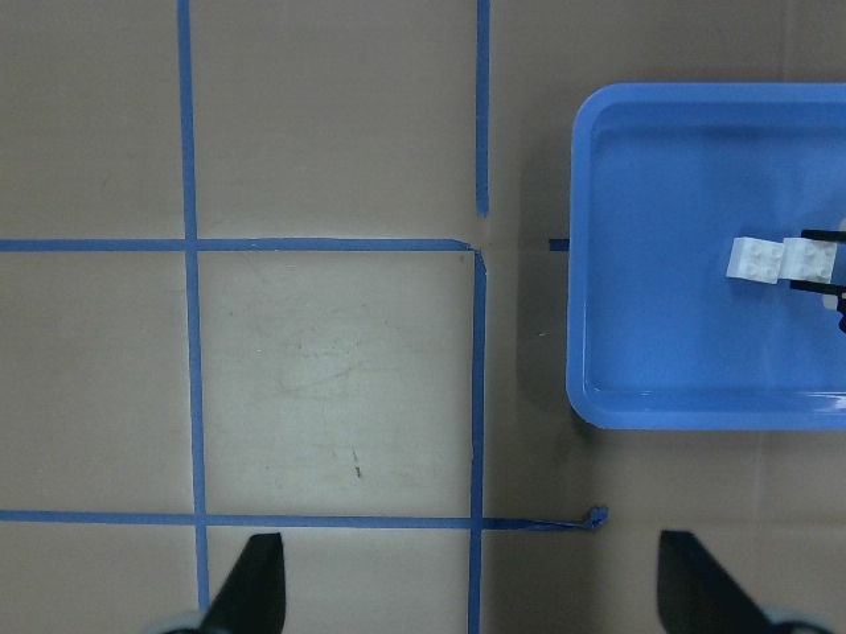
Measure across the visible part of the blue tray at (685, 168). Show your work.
Actual span ≈ 26.3 cm
Edges: (706, 85), (706, 428)
Span in pixels = 428 - 85 = 343 px
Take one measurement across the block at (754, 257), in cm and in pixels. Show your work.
Actual span ≈ 3.2 cm
Edges: (751, 280), (758, 240)
Span in pixels = √((758 - 751)² + (280 - 240)²) = 41 px
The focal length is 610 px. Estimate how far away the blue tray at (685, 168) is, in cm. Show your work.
Depth = focal length × actual span / span in pixels = 610 × 26.3 / 343 = 46.8 cm
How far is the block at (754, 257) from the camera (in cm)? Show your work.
Depth = focal length × actual span / span in pixels = 610 × 3.2 / 41 = 47.6 cm
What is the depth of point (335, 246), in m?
0.509
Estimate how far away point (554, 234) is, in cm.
50.3
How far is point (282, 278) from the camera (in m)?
0.513
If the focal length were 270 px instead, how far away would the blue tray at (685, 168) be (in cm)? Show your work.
Depth = focal length × actual span / span in pixels = 270 × 26.3 / 343 = 20.7 cm
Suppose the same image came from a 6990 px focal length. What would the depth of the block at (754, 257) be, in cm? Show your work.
Depth = focal length × actual span / span in pixels = 6990 × 3.2 / 41 = 545.6 cm
